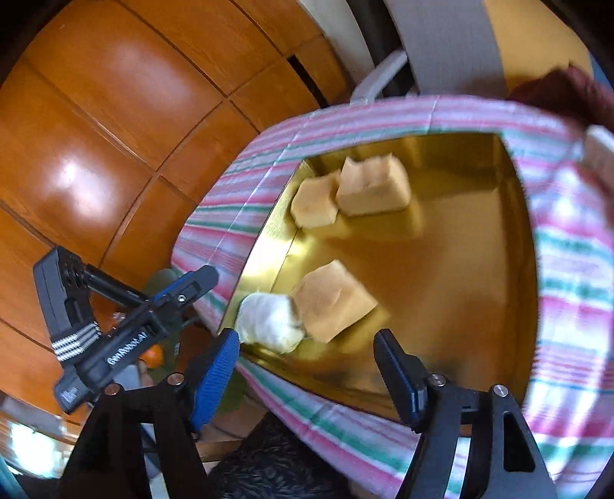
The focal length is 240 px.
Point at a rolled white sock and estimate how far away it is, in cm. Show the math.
Location: (271, 323)
Opposite edges: (264, 347), (279, 294)
Size in the image = √((279 − 264)² + (347 − 294)²) = 55 px
Actual size ≈ 5.4 cm
Distance from the camera = focal length × actual size ÷ size in the image = 240 × 5.4 ÷ 55 = 23.6 cm
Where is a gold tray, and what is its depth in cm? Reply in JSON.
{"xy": [461, 269], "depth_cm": 17.9}
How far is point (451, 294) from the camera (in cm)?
17.5
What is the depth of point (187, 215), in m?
0.74
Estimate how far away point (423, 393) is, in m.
0.07
